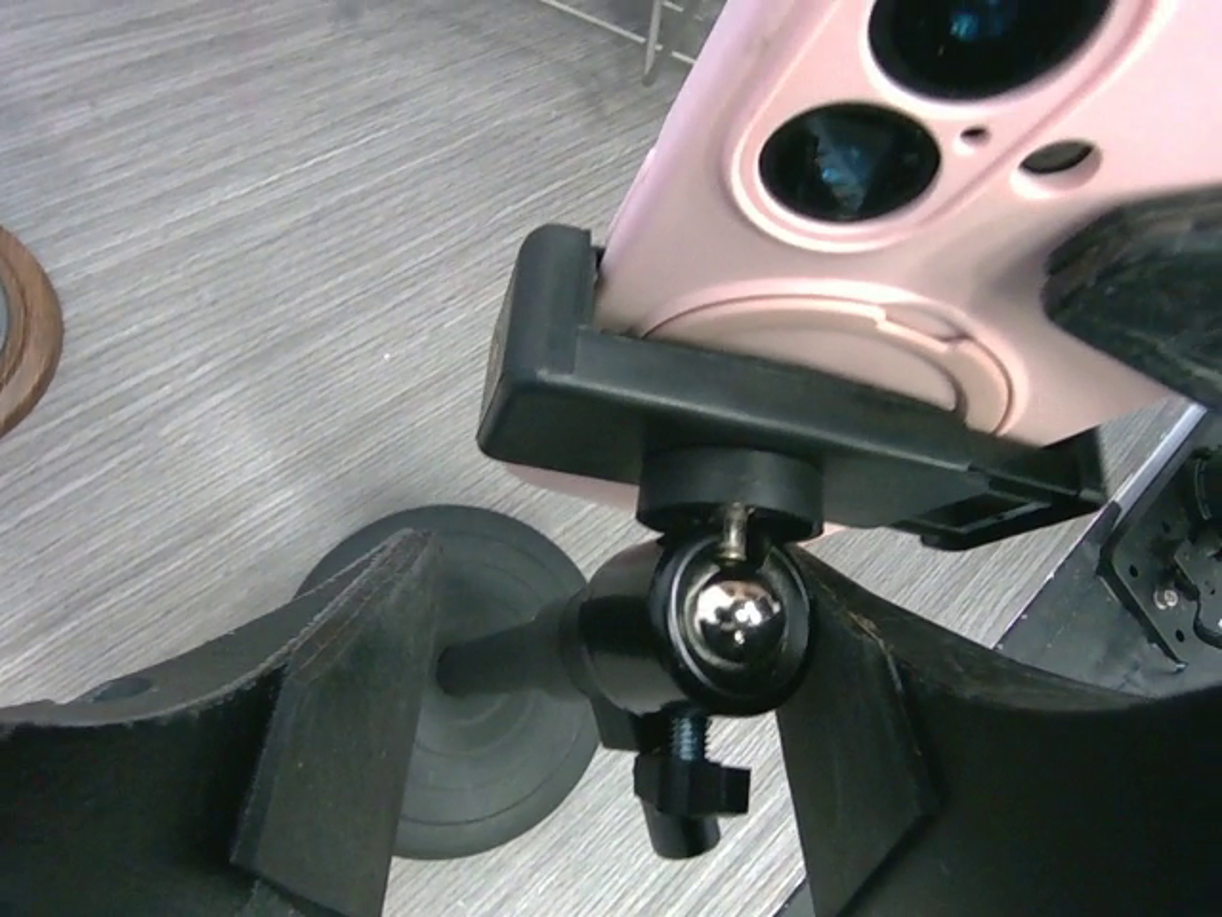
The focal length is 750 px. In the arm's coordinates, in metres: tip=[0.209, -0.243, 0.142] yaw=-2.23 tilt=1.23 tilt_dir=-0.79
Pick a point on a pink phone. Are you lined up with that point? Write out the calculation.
Pink phone: at (867, 170)
Spot straight below the gripper: (596, 554)
Offset right in the image: about -0.005 m, ignoring height (the point only appears right of the landing spot because of the viewpoint)
Offset up in the image: about 0.019 m
Image right, in the arm's axes = (cos(yaw), sin(yaw)) = (cos(-2.23), sin(-2.23)) = (-0.612, -0.790)
Image up, in the arm's axes = (-sin(yaw), cos(yaw)) = (0.790, -0.612)
Move = offset right * image right + offset up * image up = -0.005 * (-0.612, -0.790) + 0.019 * (0.790, -0.612) = (0.018, -0.008) m
Goal = tip + move = (0.209, -0.243) + (0.018, -0.008) = (0.227, -0.251) m
Length of the move = sqrt(0.018^2 + (-0.008)^2) = 0.01970 m
Lined up (within 0.02 m)? 0.01970 < 0.02, so yes
